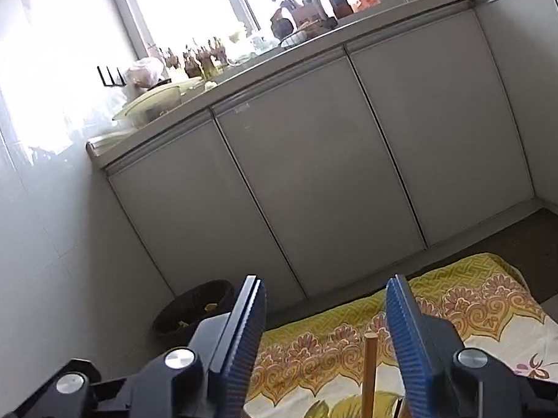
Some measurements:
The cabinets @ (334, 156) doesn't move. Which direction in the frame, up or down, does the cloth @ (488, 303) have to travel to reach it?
Up.
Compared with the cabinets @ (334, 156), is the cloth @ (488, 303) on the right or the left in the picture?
Right.
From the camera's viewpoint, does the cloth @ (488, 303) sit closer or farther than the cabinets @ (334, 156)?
Closer.
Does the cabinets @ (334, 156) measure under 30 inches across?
Yes.
